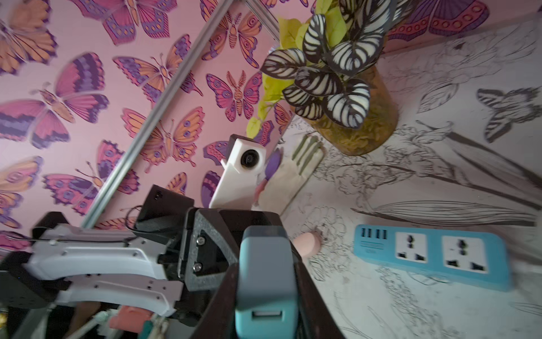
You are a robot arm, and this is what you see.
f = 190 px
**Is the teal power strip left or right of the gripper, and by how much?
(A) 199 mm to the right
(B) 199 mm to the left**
A

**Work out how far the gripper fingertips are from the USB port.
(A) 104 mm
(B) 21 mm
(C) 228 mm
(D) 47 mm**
B

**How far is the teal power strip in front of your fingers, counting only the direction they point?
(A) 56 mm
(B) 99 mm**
B

